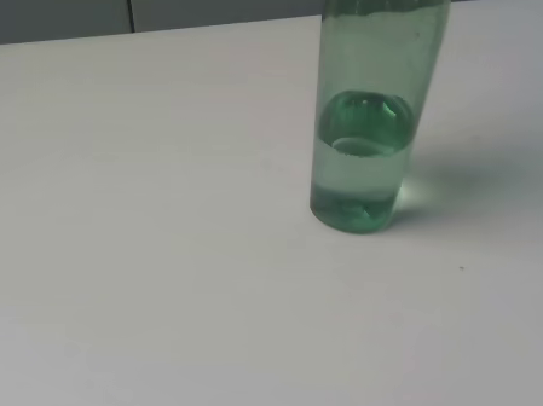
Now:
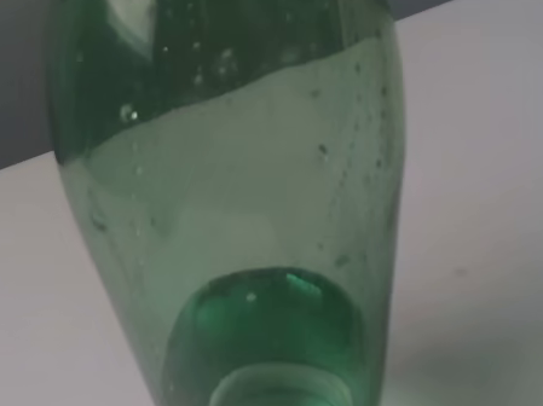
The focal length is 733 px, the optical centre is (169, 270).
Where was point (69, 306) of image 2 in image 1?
[260, 107]
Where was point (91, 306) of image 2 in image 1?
[273, 110]
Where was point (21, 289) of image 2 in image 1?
[234, 92]
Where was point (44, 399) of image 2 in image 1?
[239, 146]
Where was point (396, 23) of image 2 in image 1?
out of view
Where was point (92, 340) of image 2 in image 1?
[270, 126]
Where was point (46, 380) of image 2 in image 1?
[242, 138]
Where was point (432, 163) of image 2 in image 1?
[493, 85]
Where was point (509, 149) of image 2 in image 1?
[540, 89]
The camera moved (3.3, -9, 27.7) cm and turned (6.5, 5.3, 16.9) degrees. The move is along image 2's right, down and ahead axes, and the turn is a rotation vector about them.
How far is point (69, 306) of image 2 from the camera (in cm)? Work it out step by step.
Match in image 1: (260, 107)
Lens distortion: small
Corrected for the turn = (260, 107) rotated by (-6.5, -5.3, -16.9) degrees = (154, 183)
Shift in y = 183 - 306 = -123 px
Pixels from centre = 183 - 270 = -87 px
Depth = (focal length · move down - pixels from centre · move ahead) / shift = (733 · (-9) - (-87) · 27.7) / (-123) = (-6597 - (-2409.9)) / (-123) = -4187.1 / (-123) = 34.0 cm
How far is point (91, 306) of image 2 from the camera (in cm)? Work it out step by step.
Match in image 1: (273, 110)
Lens distortion: small
Corrected for the turn = (273, 110) rotated by (-6.5, -5.3, -16.9) degrees = (167, 182)
Shift in y = 182 - 306 = -124 px
Pixels from centre = 182 - 270 = -88 px
Depth = (focal length · move down - pixels from centre · move ahead) / shift = (733 · (-9) - (-88) · 27.7) / (-124) = (-6597 - (-2437.6)) / (-124) = -4159.4 / (-124) = 33.5 cm
